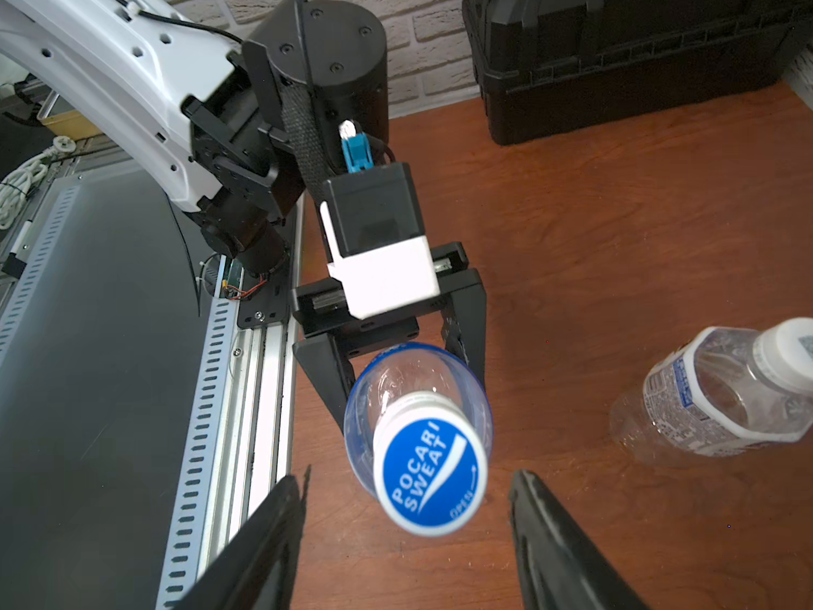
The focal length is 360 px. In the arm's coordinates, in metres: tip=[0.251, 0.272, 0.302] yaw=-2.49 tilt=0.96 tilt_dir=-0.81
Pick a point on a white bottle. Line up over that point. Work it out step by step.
White bottle: pixel (728, 397)
Where the gripper would land: (411, 496)
Error right in the image ≈ 0.156 m
Error up in the image ≈ 0.046 m
Image right, in the arm's axes = (cos(yaw), sin(yaw)) = (cos(-2.49), sin(-2.49)) = (-0.795, -0.606)
Image up, in the arm's axes = (-sin(yaw), cos(yaw)) = (0.606, -0.795)
Move = error right * image right + error up * image up = 0.156 * (-0.795, -0.606) + 0.046 * (0.606, -0.795) = (-0.096, -0.131) m
Target = tip + move = (0.251, 0.272) + (-0.096, -0.131) = (0.155, 0.141) m
Distance to move = sqrt((-0.096)^2 + (-0.131)^2) = 0.162 m
Already lined up (within 0.02 m)? 0.162 >= 0.02, so no
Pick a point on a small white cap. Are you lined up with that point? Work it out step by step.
Small white cap: pixel (804, 354)
Where the gripper would land: (411, 496)
Error right in the image ≈ 0.167 m
Error up in the image ≈ 0.055 m
Image right, in the arm's axes = (cos(yaw), sin(yaw)) = (cos(-2.49), sin(-2.49)) = (-0.795, -0.606)
Image up, in the arm's axes = (-sin(yaw), cos(yaw)) = (0.606, -0.795)
Move = error right * image right + error up * image up = 0.167 * (-0.795, -0.606) + 0.055 * (0.606, -0.795) = (-0.099, -0.145) m
Target = tip + move = (0.251, 0.272) + (-0.099, -0.145) = (0.152, 0.127) m
Distance to move = sqrt((-0.099)^2 + (-0.145)^2) = 0.176 m
Lined up (within 0.02 m)? 0.176 >= 0.02, so no
